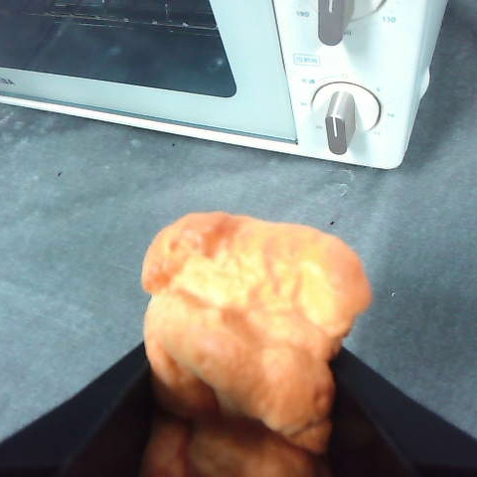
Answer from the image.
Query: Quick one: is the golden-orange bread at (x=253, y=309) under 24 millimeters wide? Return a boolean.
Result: false
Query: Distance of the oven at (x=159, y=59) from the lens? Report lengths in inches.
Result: 15.1 inches
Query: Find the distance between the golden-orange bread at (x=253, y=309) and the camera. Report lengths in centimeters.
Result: 8.7 centimeters
